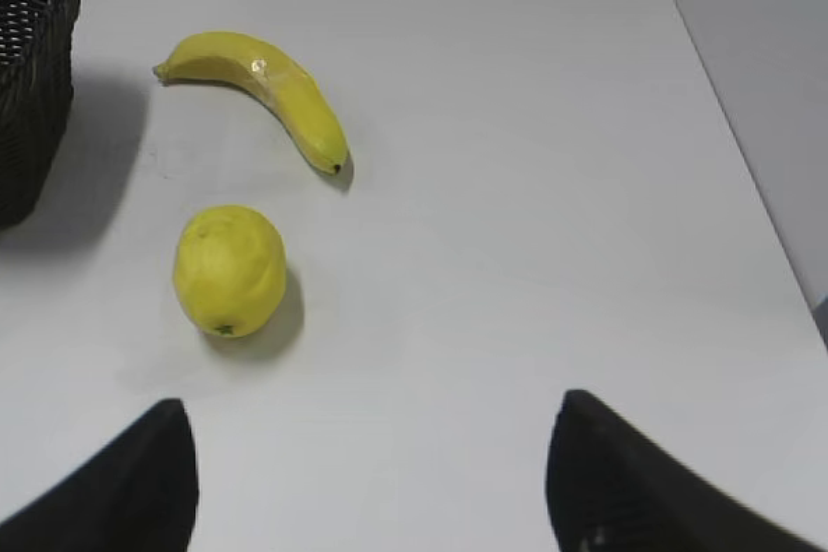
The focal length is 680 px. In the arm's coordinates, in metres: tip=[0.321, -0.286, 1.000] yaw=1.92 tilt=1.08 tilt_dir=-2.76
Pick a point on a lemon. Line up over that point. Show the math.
Lemon: at (228, 270)
Going straight down, the gripper lands: below the picture
Gap right in the picture ≈ -0.083 m
Gap up in the picture ≈ 0.184 m
Picture right, in the arm's axes = (cos(yaw), sin(yaw)) = (cos(1.92), sin(1.92)) = (-0.342, 0.940)
Picture up, in the arm's axes = (-sin(yaw), cos(yaw)) = (-0.940, -0.342)
Move = gap right × picture right + gap up × picture up = -0.083 × (-0.342, 0.940) + 0.184 × (-0.940, -0.342) = (-0.145, -0.141) m
New position = tip + move = (0.321, -0.286) + (-0.145, -0.141) = (0.176, -0.427) m
Length of the move = √((-0.145)² + (-0.141)²) = 0.202 m
Lined up before moving (within 0.02 m)? 0.202 ≥ 0.02, so no
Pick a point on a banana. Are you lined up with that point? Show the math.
Banana: at (270, 91)
Going straight down, the gripper lands: below the picture
Gap right in the picture ≈ -0.080 m
Gap up in the picture ≈ 0.375 m
Picture right, in the arm's axes = (cos(yaw), sin(yaw)) = (cos(1.92), sin(1.92)) = (-0.342, 0.940)
Picture up, in the arm's axes = (-sin(yaw), cos(yaw)) = (-0.940, -0.342)
Move = gap right × picture right + gap up × picture up = -0.080 × (-0.342, 0.940) + 0.375 × (-0.940, -0.342) = (-0.325, -0.203) m
New position = tip + move = (0.321, -0.286) + (-0.325, -0.203) = (-0.004, -0.489) m
Length of the move = √((-0.325)² + (-0.203)²) = 0.383 m
Lined up (within 0.02 m)? 0.383 ≥ 0.02, so no
